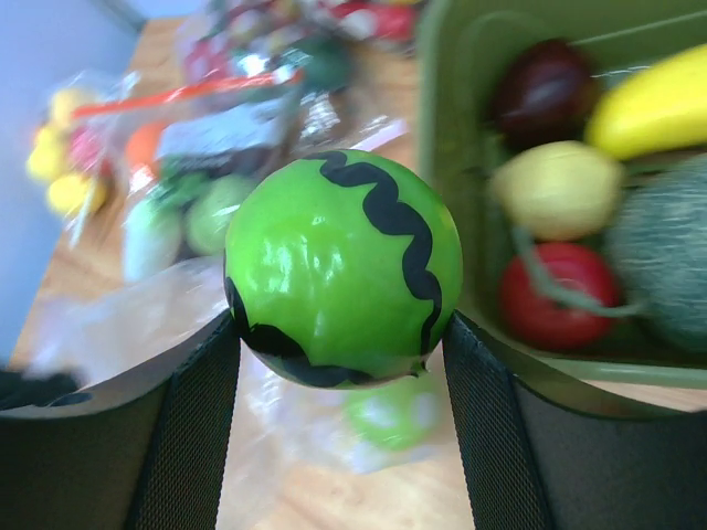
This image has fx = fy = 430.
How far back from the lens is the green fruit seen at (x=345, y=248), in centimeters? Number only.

11

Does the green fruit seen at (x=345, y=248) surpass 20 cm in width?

no

